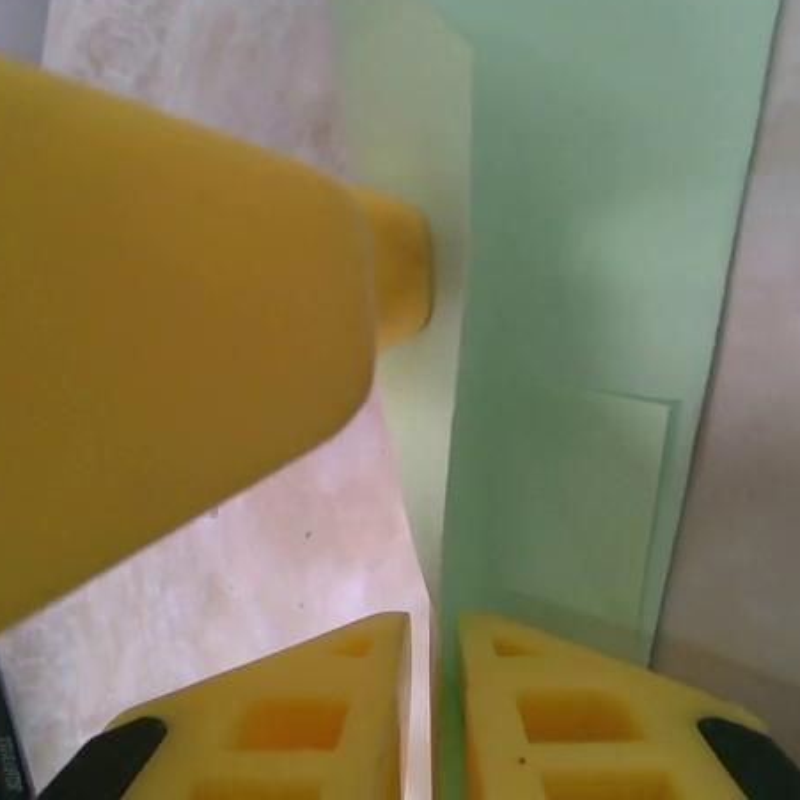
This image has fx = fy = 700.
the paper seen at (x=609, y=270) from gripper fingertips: 5.6 cm
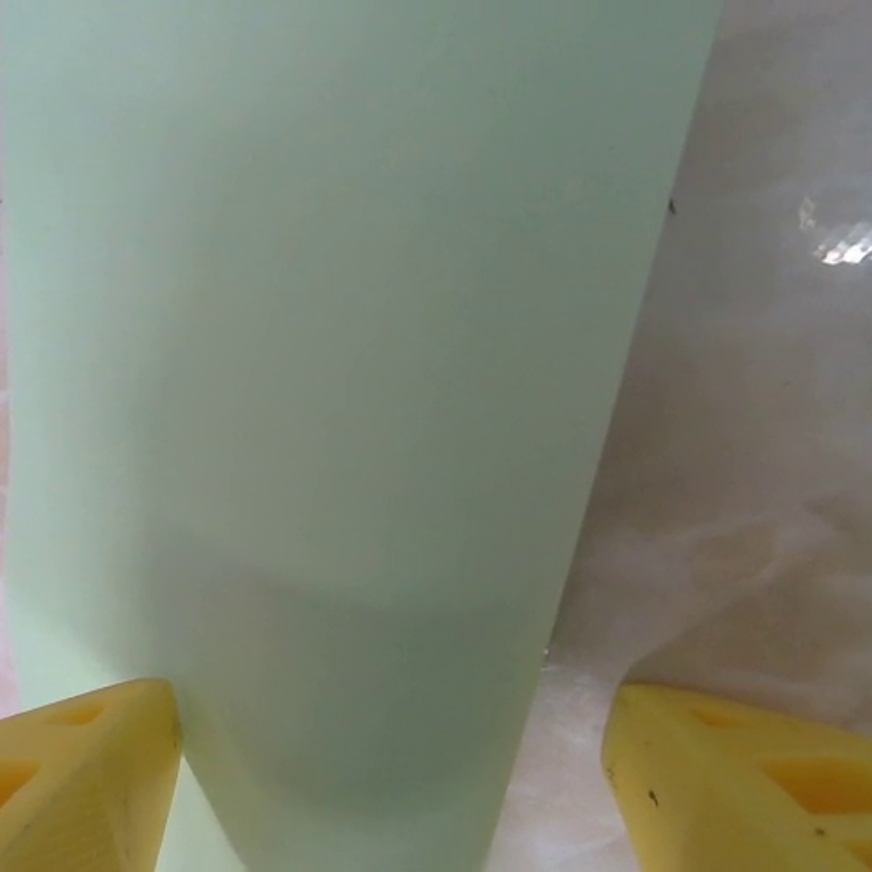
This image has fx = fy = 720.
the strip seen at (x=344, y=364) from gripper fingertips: 4.6 cm
